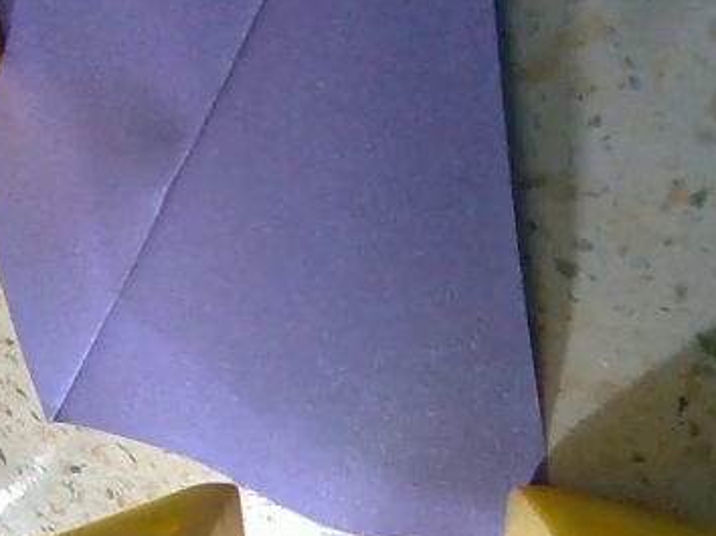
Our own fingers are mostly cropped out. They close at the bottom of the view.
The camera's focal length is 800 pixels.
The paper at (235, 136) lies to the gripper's left.
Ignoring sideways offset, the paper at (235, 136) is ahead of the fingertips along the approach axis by 2.0 cm.
